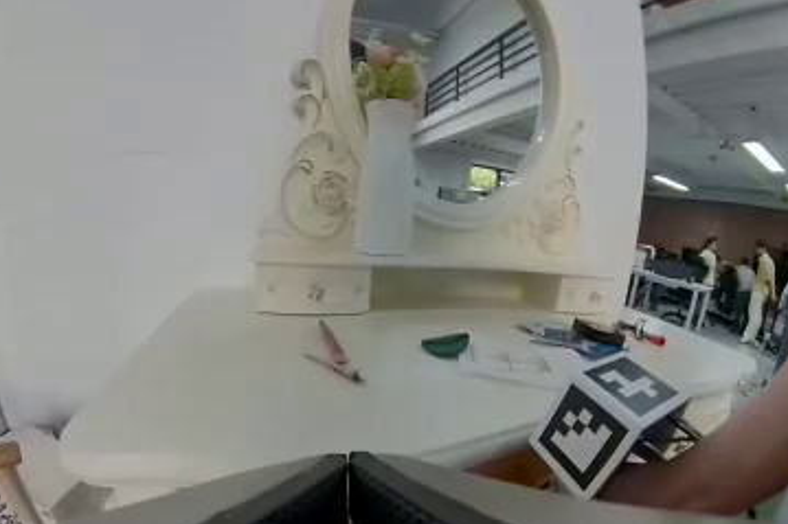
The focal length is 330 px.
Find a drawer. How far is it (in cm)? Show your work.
Position in the image: (319, 292)
Opposite edges: (257, 288), (368, 293)
Size in pixels = sqrt((368 - 257)^2 + (293 - 288)^2) = 111 px
Actual size: about 16.6 cm
Depth = focal length * actual size / size in pixels = 330 * 16.6 / 111 = 49.4 cm
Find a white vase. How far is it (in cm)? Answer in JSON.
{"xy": [387, 167], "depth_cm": 47.6}
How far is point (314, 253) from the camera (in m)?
0.499
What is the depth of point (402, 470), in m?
0.093
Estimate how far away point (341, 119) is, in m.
0.509
